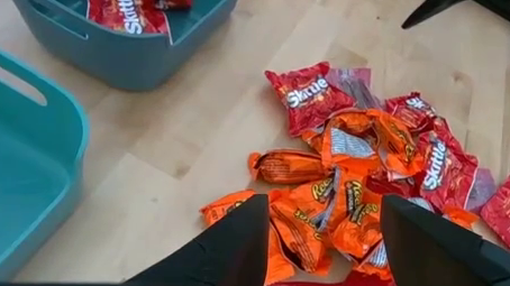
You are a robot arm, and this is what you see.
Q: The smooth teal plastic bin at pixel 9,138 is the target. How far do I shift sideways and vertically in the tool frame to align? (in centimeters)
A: You'd move 21.3 cm left and 2.5 cm down.
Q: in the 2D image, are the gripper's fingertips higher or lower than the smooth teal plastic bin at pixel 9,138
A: In the 2D image, the gripper's fingertips appear lower than the smooth teal plastic bin at pixel 9,138.
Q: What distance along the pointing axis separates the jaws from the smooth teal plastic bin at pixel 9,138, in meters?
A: 0.148 m forward.
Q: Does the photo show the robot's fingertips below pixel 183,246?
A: No.
